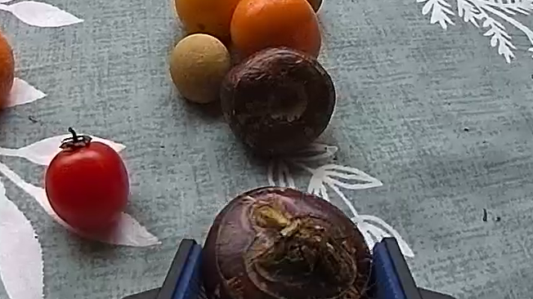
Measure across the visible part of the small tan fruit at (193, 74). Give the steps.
Actual size: about 2.7 cm
Opposite edges: (185, 97), (210, 35)
Apparent size = sqrt((210 - 185)^2 + (97 - 35)^2) = 67 px
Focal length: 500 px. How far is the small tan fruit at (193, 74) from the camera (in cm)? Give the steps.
Depth = focal length * actual size / apparent size = 500 * 2.7 / 67 = 20.1 cm
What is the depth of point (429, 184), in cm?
19.5
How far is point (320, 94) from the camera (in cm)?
18.7
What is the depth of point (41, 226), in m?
0.16
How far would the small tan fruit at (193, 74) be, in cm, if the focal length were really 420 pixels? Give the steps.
Depth = focal length * actual size / apparent size = 420 * 2.7 / 67 = 16.9 cm
